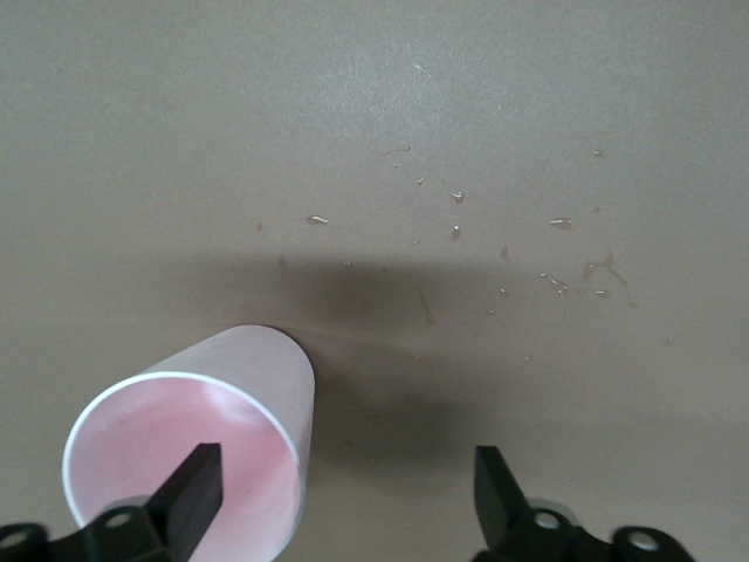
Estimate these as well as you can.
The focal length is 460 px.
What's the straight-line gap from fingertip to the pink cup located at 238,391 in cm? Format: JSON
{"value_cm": 5.1}
